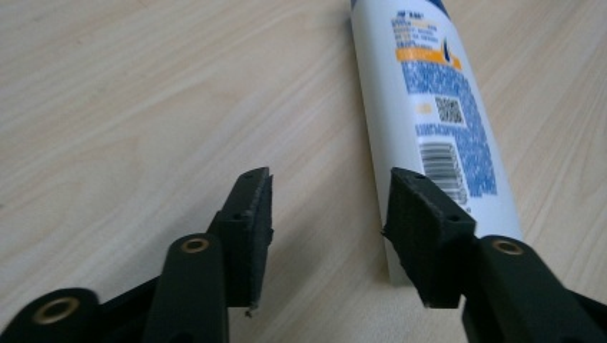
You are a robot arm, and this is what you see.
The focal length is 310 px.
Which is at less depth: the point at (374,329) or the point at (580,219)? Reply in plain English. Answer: That's the point at (374,329).
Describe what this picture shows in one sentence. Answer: A white cylindrical container with a printed label lies on a light wood-grain surface, with the two black fingers of a gripper in the foreground.
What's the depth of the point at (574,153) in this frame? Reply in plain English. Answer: Roughly 18.2 cm.
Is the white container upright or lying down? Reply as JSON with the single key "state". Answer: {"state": "lying down"}
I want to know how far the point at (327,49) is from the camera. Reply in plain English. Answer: About 18.5 cm.
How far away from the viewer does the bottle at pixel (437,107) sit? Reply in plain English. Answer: It's roughly 13.3 cm from the lens.
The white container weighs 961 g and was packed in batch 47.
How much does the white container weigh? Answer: 961 g
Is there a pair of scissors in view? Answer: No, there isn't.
